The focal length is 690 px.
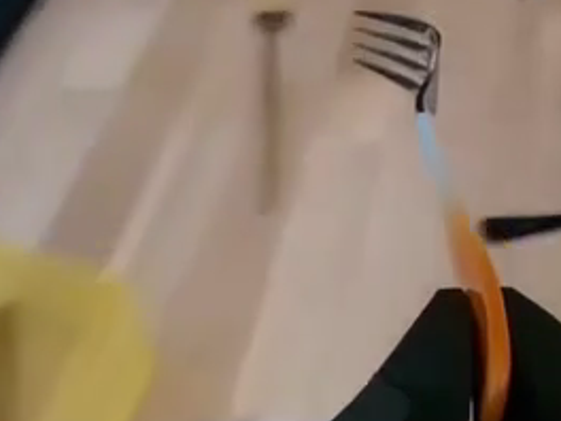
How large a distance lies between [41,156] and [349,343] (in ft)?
0.80

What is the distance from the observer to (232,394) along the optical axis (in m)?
0.36

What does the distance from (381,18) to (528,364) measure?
1.495 feet

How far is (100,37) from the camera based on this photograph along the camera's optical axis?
0.54 meters

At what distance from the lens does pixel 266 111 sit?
0.47 m

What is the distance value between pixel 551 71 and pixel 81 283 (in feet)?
1.05

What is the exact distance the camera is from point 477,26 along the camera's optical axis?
479 mm

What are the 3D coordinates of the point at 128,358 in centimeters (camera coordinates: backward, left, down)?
(-34.8, 7.0, 7.0)

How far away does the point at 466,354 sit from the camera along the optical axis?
81 mm

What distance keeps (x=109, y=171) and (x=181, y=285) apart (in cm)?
10.2

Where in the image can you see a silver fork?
(434, 145)

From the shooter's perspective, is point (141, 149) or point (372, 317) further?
point (141, 149)

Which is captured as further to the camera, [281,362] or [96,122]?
[96,122]

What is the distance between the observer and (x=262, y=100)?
0.47 metres

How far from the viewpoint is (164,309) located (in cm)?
39.9

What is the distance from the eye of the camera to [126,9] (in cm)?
54.9

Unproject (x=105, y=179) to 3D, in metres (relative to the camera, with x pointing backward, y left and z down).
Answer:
(-0.460, 0.107, -0.020)

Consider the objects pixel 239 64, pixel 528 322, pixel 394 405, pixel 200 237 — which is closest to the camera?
pixel 394 405
